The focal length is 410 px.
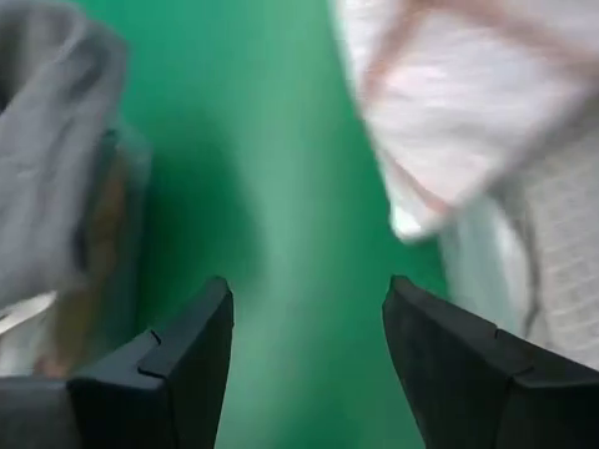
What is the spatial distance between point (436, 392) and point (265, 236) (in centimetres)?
25.1

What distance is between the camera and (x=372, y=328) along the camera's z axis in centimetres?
30.6

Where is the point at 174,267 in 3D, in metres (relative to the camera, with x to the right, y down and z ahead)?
(-0.105, 0.036, 0.328)

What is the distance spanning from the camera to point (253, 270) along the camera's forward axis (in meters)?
0.32

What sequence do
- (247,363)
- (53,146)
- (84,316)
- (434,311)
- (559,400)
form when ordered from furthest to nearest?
(247,363), (84,316), (53,146), (434,311), (559,400)

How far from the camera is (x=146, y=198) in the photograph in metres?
0.34

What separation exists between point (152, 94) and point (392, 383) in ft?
1.02

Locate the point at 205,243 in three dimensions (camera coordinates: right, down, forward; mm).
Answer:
(-78, 16, 328)

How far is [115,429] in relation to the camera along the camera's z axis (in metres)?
0.04

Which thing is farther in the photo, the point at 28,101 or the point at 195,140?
the point at 195,140

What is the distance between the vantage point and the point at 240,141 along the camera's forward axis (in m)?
0.34

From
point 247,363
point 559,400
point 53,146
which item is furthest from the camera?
point 247,363

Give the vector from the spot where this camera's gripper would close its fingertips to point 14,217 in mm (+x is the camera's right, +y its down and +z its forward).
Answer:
(-115, -23, 41)

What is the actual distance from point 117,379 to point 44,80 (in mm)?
180

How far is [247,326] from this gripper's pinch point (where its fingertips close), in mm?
220

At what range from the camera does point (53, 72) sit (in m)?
0.18

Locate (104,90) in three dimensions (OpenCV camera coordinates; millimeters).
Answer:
(-94, -65, 188)

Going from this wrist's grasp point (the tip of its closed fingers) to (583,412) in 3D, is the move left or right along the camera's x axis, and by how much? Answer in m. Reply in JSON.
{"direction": "right", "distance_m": 0.031}

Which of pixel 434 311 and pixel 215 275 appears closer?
pixel 434 311

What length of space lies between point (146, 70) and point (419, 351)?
35.5cm

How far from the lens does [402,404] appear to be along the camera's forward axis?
297 millimetres

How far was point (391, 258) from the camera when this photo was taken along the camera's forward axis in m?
0.31

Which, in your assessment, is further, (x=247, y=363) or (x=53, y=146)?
(x=247, y=363)

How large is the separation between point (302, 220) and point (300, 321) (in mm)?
79

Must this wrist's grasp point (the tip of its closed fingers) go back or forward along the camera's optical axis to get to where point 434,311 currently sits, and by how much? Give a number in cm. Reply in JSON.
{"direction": "back", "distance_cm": 2.5}

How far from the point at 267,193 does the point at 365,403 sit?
17.6 cm

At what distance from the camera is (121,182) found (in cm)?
28.5
